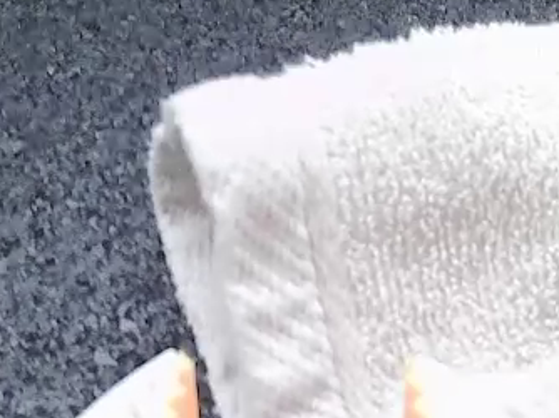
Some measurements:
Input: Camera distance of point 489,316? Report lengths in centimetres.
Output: 13.0
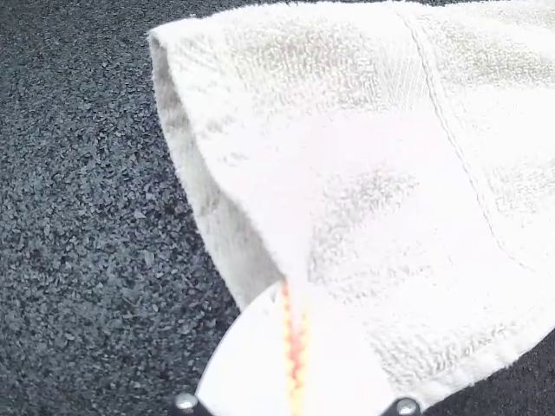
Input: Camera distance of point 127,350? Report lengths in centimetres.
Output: 12.3
